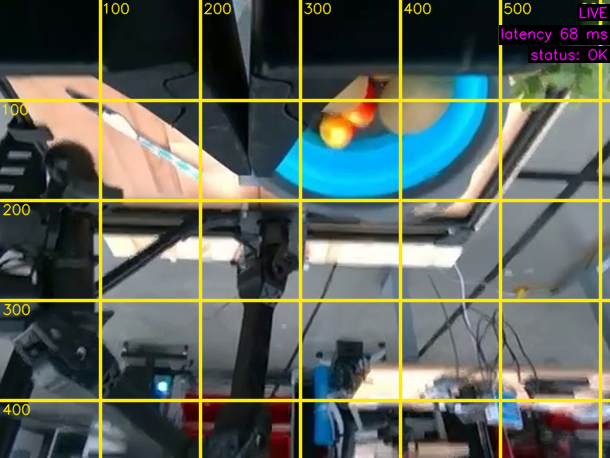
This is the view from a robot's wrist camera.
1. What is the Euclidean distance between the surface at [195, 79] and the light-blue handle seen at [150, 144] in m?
Approximately 0.63 meters
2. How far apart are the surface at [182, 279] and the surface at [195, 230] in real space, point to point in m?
Approximately 2.17 meters
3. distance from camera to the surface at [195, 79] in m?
Approximately 0.06 meters
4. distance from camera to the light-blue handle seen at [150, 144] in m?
Approximately 0.64 meters
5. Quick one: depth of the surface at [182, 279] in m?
Approximately 2.81 meters
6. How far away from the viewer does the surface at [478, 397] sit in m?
Approximately 2.01 meters
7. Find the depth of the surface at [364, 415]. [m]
Approximately 3.16 meters
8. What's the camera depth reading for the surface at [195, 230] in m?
Approximately 0.76 meters
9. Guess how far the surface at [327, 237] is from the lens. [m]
Approximately 0.83 meters
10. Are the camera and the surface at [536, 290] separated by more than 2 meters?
Yep
